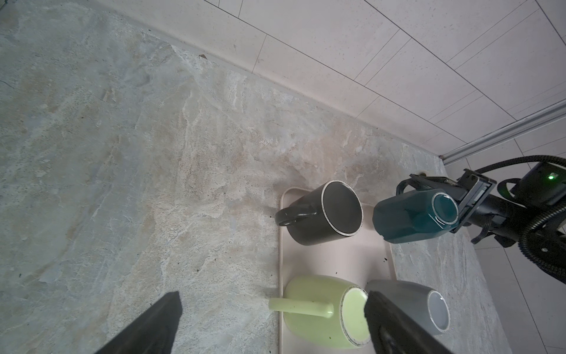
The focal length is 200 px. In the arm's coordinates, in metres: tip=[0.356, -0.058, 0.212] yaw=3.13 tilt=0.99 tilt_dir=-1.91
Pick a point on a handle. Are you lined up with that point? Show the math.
Handle: at (286, 305)
Spot straight below the gripper: (203, 296)
Error right in the picture ≈ 0.091 m
Error up in the picture ≈ -0.011 m
Picture right, in the arm's axes = (cos(yaw), sin(yaw)) = (cos(3.13), sin(3.13)) = (-1.000, 0.012)
Picture up, in the arm's axes = (-sin(yaw), cos(yaw)) = (-0.012, -1.000)
Move = error right × picture right + error up × picture up = 0.091 × (-1.000, 0.012) + (-0.011) × (-0.012, -1.000) = (-0.091, 0.012) m
Goal = tip + move = (0.356, -0.058) + (-0.091, 0.012) = (0.265, -0.046) m
Length of the move = √((-0.091)² + 0.012²) = 0.092 m
Lined up (within 0.02 m)? 0.092 ≥ 0.02, so no
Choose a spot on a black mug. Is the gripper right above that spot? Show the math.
Black mug: at (323, 218)
Spot straight below the gripper: (203, 296)
Error right in the picture ≈ 0.129 m
Error up in the picture ≈ 0.087 m
Picture right, in the arm's axes = (cos(yaw), sin(yaw)) = (cos(3.13), sin(3.13)) = (-1.000, 0.012)
Picture up, in the arm's axes = (-sin(yaw), cos(yaw)) = (-0.012, -1.000)
Move = error right × picture right + error up × picture up = 0.129 × (-1.000, 0.012) + 0.087 × (-0.012, -1.000) = (-0.130, -0.085) m
Goal = tip + move = (0.356, -0.058) + (-0.130, -0.085) = (0.226, -0.143) m
Length of the move = √((-0.130)² + (-0.085)²) = 0.155 m
Lined up (within 0.02 m)? 0.155 ≥ 0.02, so no
